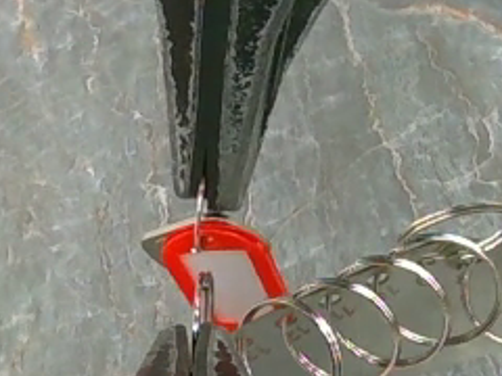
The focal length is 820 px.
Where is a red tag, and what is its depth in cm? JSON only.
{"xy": [231, 251], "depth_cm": 16.0}
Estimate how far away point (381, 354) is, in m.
0.148
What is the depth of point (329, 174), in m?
0.362
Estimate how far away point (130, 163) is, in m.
0.404
